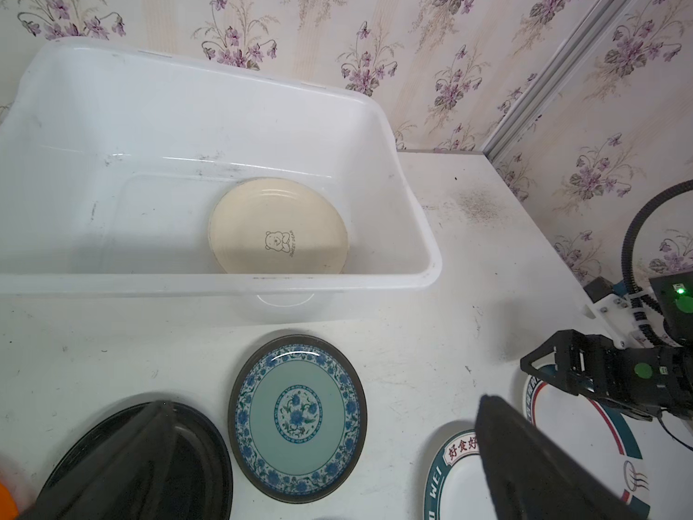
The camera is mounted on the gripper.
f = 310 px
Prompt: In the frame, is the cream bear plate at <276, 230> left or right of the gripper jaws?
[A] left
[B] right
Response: [A]

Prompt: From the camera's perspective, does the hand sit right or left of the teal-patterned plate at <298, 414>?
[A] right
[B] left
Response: [A]

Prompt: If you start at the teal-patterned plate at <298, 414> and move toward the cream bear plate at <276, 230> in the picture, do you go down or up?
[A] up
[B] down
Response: [A]

